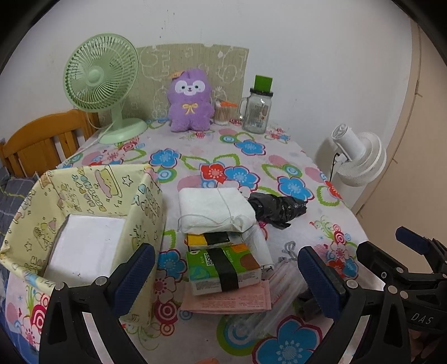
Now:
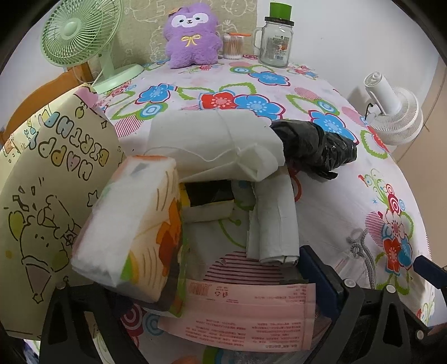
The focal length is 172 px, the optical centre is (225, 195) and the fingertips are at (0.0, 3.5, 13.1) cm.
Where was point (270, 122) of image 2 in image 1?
[249, 193]
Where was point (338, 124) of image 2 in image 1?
[299, 185]
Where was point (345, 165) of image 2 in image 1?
[299, 217]
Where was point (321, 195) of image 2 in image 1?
[280, 237]
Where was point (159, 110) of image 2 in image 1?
[171, 176]
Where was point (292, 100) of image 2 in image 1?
[266, 169]
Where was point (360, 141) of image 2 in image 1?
[315, 196]
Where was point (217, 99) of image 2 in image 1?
[212, 170]
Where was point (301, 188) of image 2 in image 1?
[267, 234]
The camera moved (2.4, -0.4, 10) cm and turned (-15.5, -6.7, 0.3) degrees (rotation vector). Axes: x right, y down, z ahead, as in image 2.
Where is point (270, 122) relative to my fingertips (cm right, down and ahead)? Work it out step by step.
In image 1: (249, 193)
Lens distortion: too large to triangulate
Estimated depth ≈ 18.9 cm
Right of the camera ≈ 5.5 cm
Down from the camera ≈ -8.8 cm
Offset = (right, down, depth) - fingertips = (5.5, -8.8, 18.9) - (0.0, 3.5, 13.1) = (5.5, -12.3, 5.8) cm
Would the fingertips close on that exact spot? no
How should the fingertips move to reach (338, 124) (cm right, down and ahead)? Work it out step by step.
In image 1: (299, 185)
Lens distortion: too large to triangulate
Estimated depth ≈ 20.1 cm
Right of the camera ≈ 17.0 cm
Down from the camera ≈ -10.7 cm
Offset = (right, down, depth) - fingertips = (17.0, -10.7, 20.1) - (0.0, 3.5, 13.1) = (17.0, -14.2, 7.0) cm
Would the fingertips close on that exact spot? no
